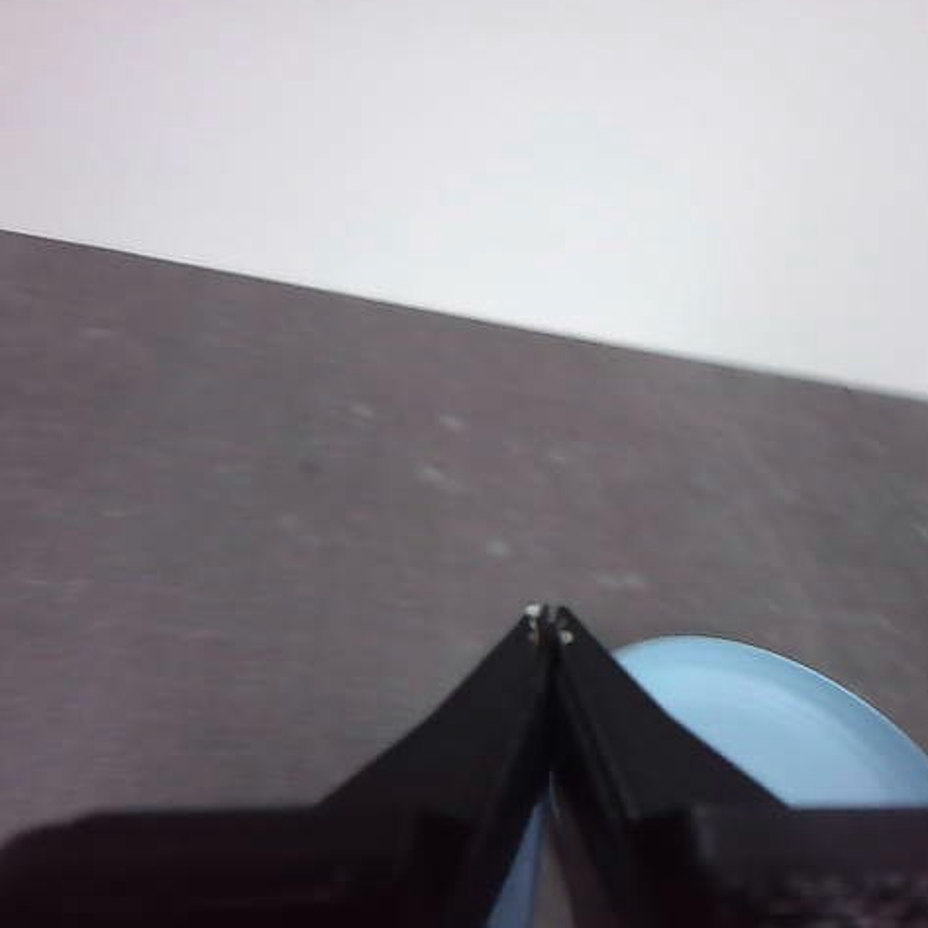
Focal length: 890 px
tool tip to the plate at pixel 770,722	37.2 centimetres
